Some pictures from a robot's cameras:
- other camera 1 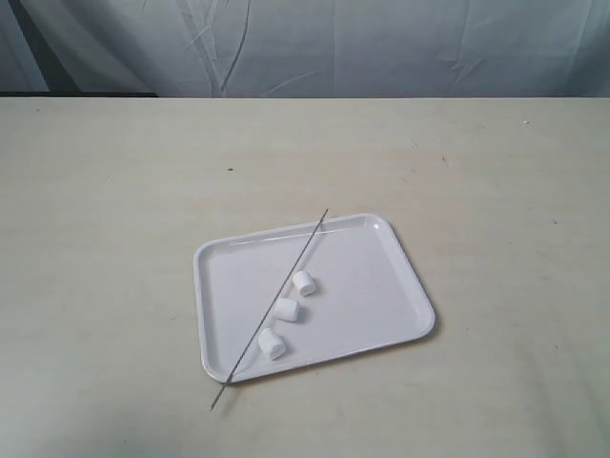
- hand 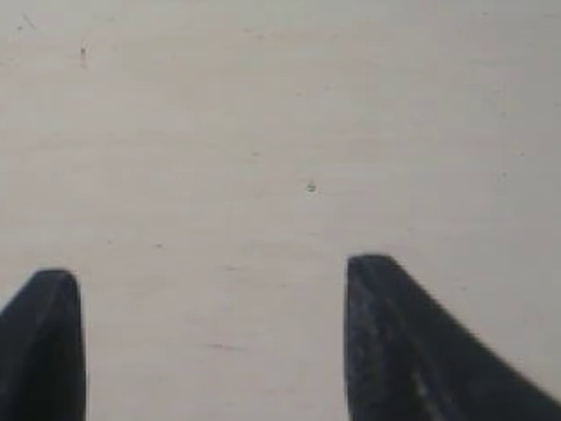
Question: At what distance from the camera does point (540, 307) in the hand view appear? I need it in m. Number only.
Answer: 0.375

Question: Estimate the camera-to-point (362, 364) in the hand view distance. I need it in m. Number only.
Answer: 0.112

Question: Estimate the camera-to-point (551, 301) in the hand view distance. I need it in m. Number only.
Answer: 0.378

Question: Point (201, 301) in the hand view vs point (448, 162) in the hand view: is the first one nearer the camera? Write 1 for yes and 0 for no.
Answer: 1

